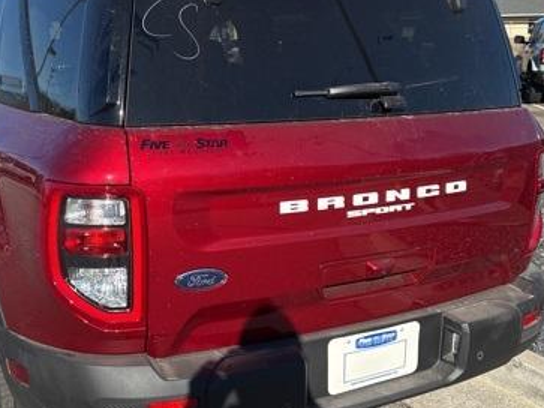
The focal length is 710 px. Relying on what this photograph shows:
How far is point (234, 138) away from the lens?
2044 millimetres

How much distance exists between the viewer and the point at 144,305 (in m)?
1.97

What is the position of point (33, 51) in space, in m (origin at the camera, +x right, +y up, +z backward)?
(-0.84, 0.54, -2.45)

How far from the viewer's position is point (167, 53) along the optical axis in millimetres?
2061

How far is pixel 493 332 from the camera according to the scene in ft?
8.35

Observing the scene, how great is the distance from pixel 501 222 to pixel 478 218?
0.14 m

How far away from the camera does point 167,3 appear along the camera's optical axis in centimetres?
209

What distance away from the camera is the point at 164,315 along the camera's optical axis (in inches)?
78.7

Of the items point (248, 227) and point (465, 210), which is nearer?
point (248, 227)

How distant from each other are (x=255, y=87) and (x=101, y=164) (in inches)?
22.2

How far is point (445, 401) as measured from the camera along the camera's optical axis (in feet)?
11.0

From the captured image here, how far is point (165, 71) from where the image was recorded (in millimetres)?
2048

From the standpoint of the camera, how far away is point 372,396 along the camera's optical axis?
2340 millimetres

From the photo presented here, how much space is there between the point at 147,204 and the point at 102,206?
12cm

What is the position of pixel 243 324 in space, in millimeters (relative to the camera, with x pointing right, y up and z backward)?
(-87, -364, -2139)

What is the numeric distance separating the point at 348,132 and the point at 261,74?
0.33 meters

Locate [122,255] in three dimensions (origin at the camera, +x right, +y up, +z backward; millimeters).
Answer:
(-413, -142, -1929)

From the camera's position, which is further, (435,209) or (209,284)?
(435,209)

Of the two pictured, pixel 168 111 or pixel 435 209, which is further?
pixel 435 209

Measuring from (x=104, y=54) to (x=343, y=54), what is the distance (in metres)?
0.81

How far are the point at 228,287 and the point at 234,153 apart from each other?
0.39 m
